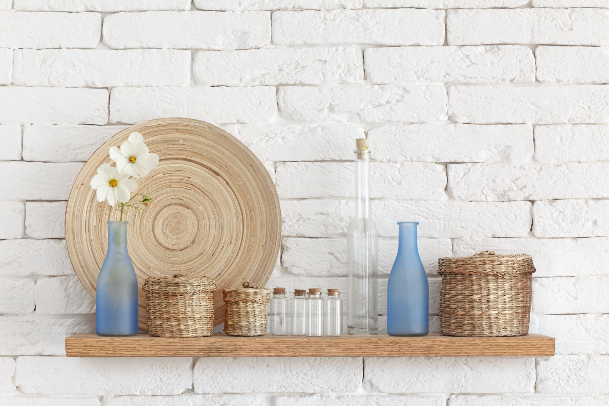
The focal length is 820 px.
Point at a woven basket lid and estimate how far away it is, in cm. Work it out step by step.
Position in the image: (486, 264)
Opposite edges: (439, 265), (531, 264)
Size in the image = √((531 − 439)² + (265 − 264)²) = 92 px
True size ≈ 14.5 cm
Depth = focal length × true size / size in the image = 820 × 14.5 / 92 = 129.2 cm
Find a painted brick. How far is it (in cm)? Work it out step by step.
Position in the image: (104, 375)
Opposite edges: (15, 375), (192, 377)
Size in the image = √((192 − 15)² + (377 − 375)²) = 177 px
True size ≈ 29.4 cm
Depth = focal length × true size / size in the image = 820 × 29.4 / 177 = 136.2 cm
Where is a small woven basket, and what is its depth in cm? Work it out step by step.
Position in the image: (485, 294)
Opposite edges: (440, 304), (530, 286)
Size in the image = √((530 − 440)² + (304 − 286)²) = 92 px
True size ≈ 14.4 cm
Depth = focal length × true size / size in the image = 820 × 14.4 / 92 = 128.3 cm
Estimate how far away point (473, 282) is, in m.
1.28
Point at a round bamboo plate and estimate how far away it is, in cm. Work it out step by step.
Position in the image: (183, 211)
Opposite edges: (66, 218), (277, 205)
Size in the image = √((277 − 66)² + (218 − 205)²) = 211 px
True size ≈ 35.6 cm
Depth = focal length × true size / size in the image = 820 × 35.6 / 211 = 138.4 cm
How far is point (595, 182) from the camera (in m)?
1.39
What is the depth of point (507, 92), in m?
1.40
